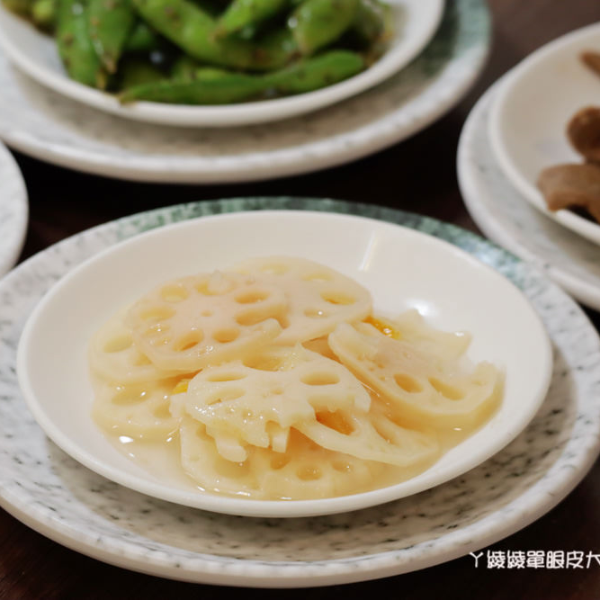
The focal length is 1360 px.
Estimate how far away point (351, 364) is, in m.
0.280
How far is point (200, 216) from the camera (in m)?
0.342
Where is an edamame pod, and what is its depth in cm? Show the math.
Pixel: (251, 83)
Opposite edges: (121, 101), (364, 65)
Size in pixels = sqrt((364 - 121)^2 + (101 - 65)^2) = 246 px
True size ≈ 7.3 cm
Distance from the camera = focal length * true size / size in pixels = 1360 * 7.3 / 246 = 40.4 cm
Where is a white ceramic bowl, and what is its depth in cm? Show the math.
Pixel: (298, 236)
Opposite edges: (21, 344), (539, 322)
Size in pixels = sqrt((539 - 21)^2 + (344 - 322)^2) = 518 px
True size ≈ 11.9 cm
Distance from the camera = focal length * true size / size in pixels = 1360 * 11.9 / 518 = 31.2 cm
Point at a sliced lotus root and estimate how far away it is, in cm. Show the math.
Pixel: (273, 469)
Opposite edges: (182, 458), (374, 479)
Size in pixels = sqrt((374 - 182)^2 + (479 - 458)^2) = 193 px
True size ≈ 3.8 cm
Distance from the camera = focal length * true size / size in pixels = 1360 * 3.8 / 193 = 26.8 cm
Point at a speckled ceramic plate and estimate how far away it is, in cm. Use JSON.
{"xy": [265, 540], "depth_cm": 26.7}
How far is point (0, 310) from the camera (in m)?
0.312
